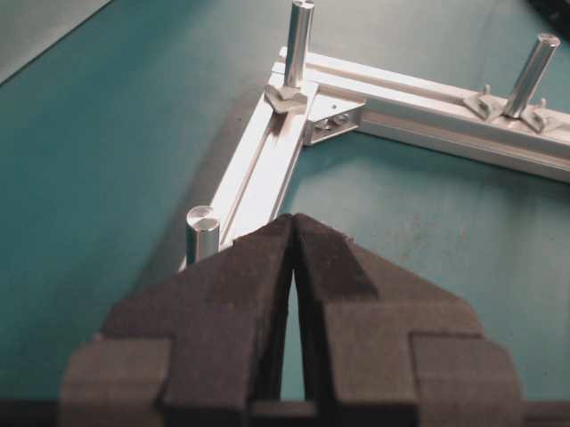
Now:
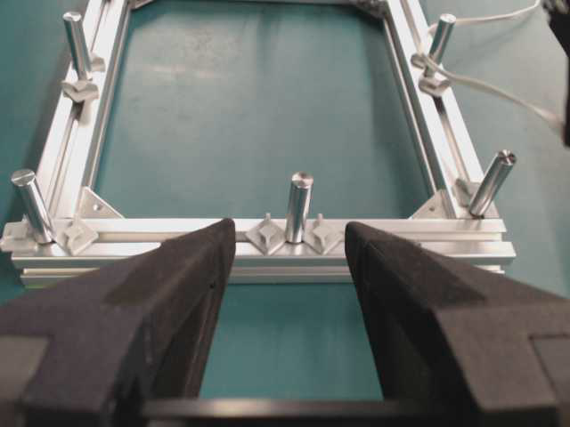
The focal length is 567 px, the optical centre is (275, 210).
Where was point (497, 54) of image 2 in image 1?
out of view
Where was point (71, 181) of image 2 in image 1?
out of view
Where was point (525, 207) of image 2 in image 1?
out of view
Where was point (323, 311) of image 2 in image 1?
out of view
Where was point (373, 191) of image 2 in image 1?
out of view
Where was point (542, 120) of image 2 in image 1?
out of view
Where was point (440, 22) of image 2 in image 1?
out of view
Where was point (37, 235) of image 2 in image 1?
out of view
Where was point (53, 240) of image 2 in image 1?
out of view
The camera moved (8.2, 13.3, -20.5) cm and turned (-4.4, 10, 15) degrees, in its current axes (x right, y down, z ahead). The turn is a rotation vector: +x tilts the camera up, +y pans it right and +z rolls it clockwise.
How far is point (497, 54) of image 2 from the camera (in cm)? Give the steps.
Match in image 1: out of view, so can't triangulate
Depth ≈ 54.6 cm
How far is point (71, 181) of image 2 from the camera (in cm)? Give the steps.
Match in image 1: out of view, so can't triangulate
Depth ≈ 37.2 cm
